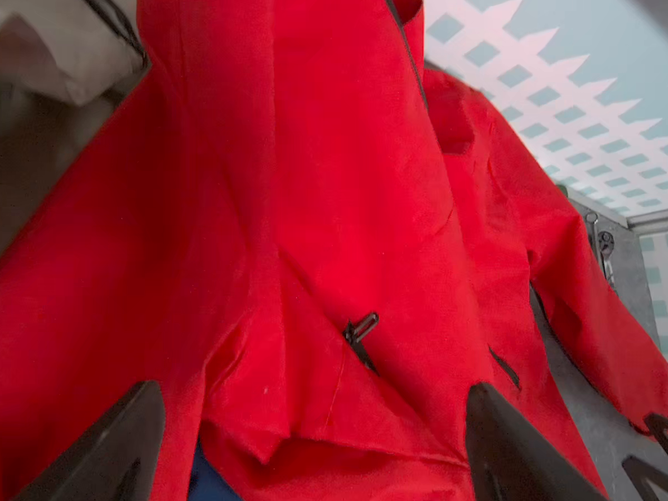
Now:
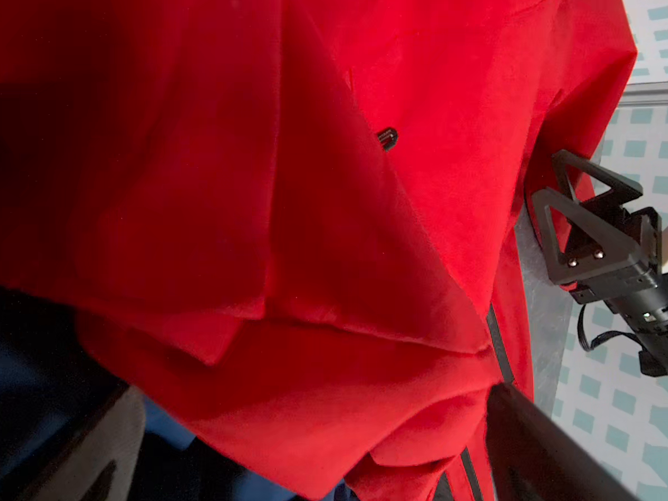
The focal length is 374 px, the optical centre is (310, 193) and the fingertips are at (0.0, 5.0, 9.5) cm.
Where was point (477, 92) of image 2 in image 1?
[418, 285]
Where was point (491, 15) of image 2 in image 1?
[410, 244]
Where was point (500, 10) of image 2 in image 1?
[414, 240]
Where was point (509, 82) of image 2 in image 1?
[437, 275]
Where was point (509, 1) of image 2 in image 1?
[418, 234]
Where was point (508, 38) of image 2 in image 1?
[426, 252]
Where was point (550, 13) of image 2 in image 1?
[452, 232]
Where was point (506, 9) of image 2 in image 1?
[418, 239]
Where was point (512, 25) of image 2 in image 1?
[425, 245]
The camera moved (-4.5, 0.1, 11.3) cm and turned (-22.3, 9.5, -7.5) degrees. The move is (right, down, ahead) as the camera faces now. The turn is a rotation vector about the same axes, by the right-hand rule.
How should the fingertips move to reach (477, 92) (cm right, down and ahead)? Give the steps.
Same point in image 1: (418, 285)
Lens distortion: small
Without the rotation = (418, 285) rotated by (22.3, -9.5, 7.5) degrees = (348, 145)
Parallax in x = 348 − 477 = -129 px
Pixels from centre = 348 − 310 = 38 px
Depth = (focal length × move right − pixels from centre × move ahead) / parallax = (374 × (-4.5) − 38 × 11.3) / (-129) = (-1683 − 429.4) / (-129) = -2112.4 / (-129) = 16.4 cm
Right of the camera ≈ 7.3 cm
Down from the camera ≈ -4.1 cm
Offset = (right, down, depth) − fingertips = (7.3, -4.1, 16.4) − (0.0, 5.0, 9.5) = (7.3, -9.1, 6.9) cm
Between the fingers? no
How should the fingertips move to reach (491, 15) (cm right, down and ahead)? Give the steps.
Same point in image 1: (410, 244)
Lens distortion: small
Without the rotation = (410, 244) rotated by (22.3, -9.5, 7.5) degrees = (349, 105)
Parallax in x = 349 − 491 = -142 px
Pixels from centre = 349 − 310 = 39 px
Depth = (focal length × move right − pixels from centre × move ahead) / parallax = (374 × (-4.5) − 39 × 11.3) / (-142) = (-1683 − 440.7) / (-142) = -2123.7 / (-142) = 15.0 cm
Right of the camera ≈ 7.2 cm
Down from the camera ≈ -6.6 cm
Offset = (right, down, depth) − fingertips = (7.2, -6.6, 15.0) − (0.0, 5.0, 9.5) = (7.2, -11.6, 5.5) cm
Between the fingers? no
